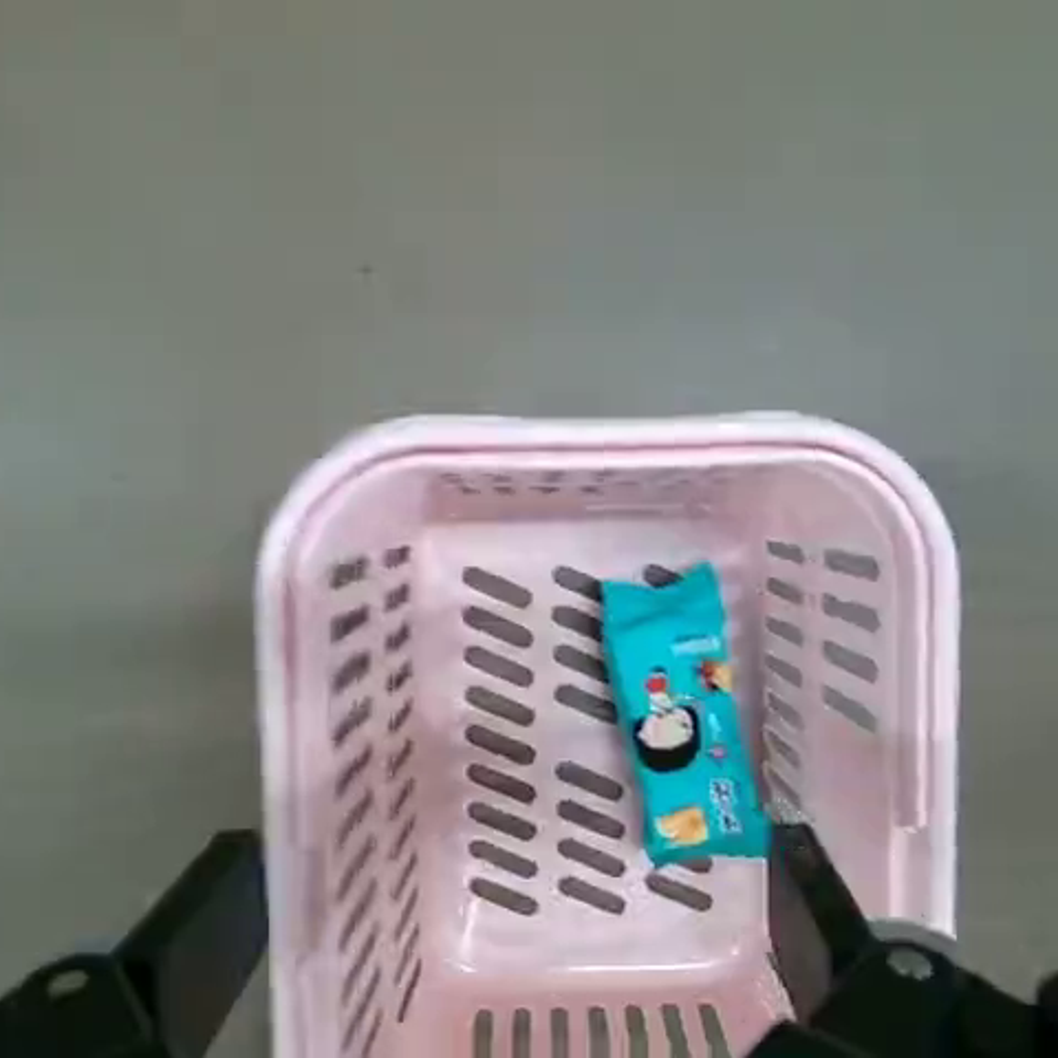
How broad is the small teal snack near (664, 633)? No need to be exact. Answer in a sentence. The breadth of the small teal snack near (664, 633) is about 2 in.
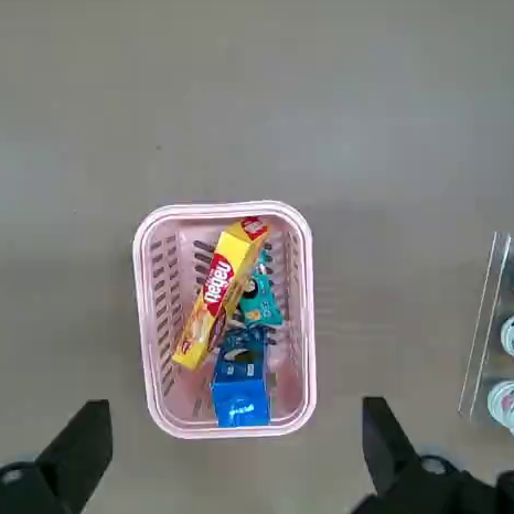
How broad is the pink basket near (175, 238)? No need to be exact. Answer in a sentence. The breadth of the pink basket near (175, 238) is about 8 in.
